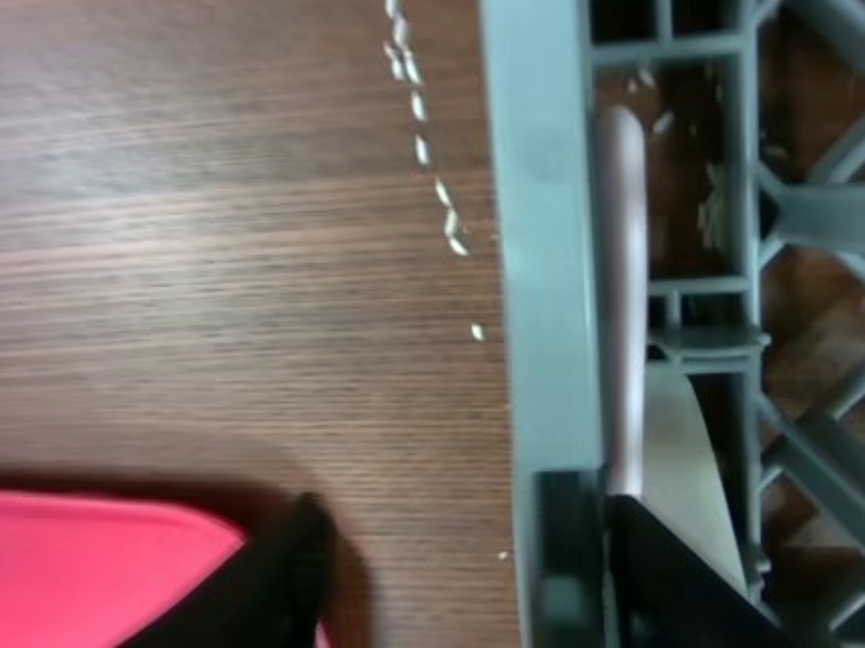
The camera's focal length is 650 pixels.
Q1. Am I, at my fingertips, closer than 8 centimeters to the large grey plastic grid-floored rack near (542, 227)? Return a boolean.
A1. True

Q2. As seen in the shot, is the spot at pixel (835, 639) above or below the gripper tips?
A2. Below

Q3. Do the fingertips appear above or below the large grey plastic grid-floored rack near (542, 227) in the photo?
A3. Below

